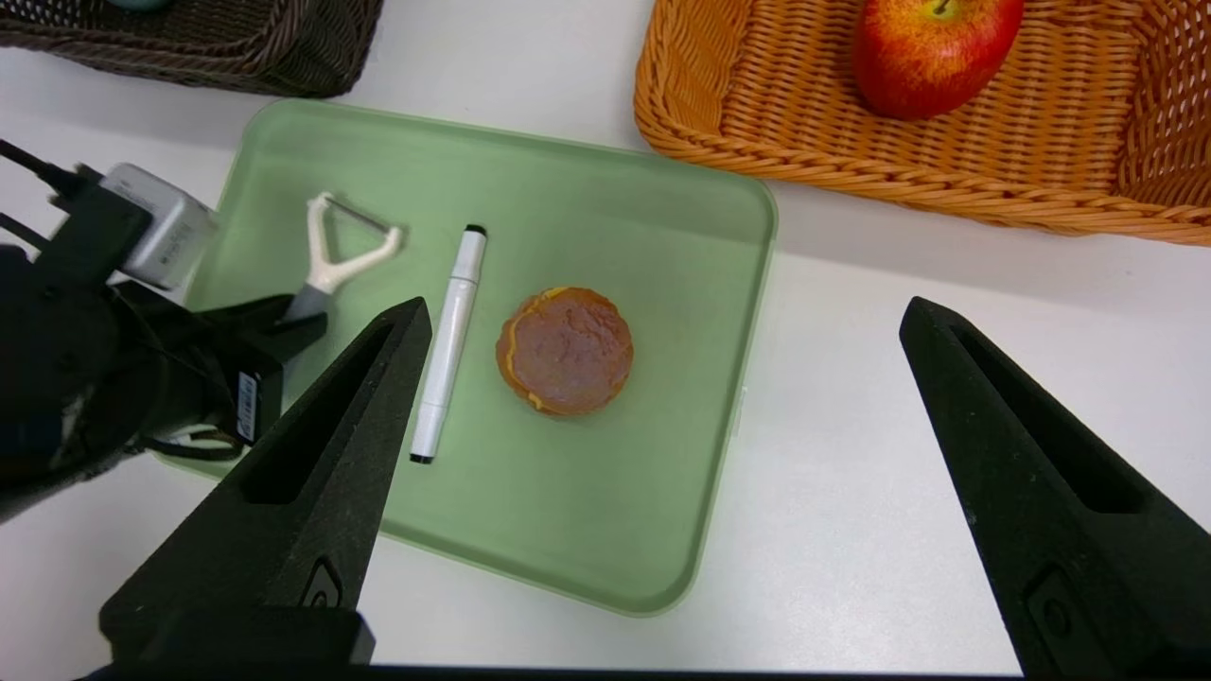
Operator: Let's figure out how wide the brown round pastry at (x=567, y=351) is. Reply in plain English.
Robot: I'd put it at 7.2 cm.
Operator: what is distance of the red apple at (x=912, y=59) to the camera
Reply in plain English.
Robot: Around 30.6 cm.
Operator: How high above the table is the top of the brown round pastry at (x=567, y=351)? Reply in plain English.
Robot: It reaches 5.8 cm.
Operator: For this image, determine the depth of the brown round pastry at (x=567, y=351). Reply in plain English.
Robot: The camera is 32.6 cm from the brown round pastry at (x=567, y=351).
